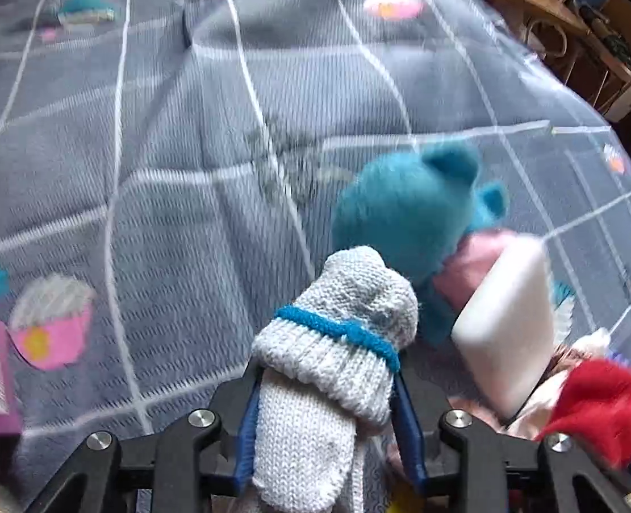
The surface at (59, 146) further away than the surface at (283, 500)? Answer in JSON. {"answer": true}
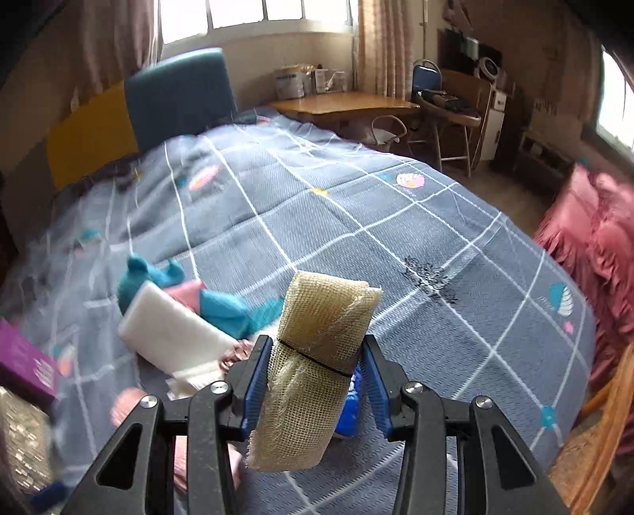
The surface at (285, 102) further away than the surface at (329, 316)? Answer in JSON. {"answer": true}
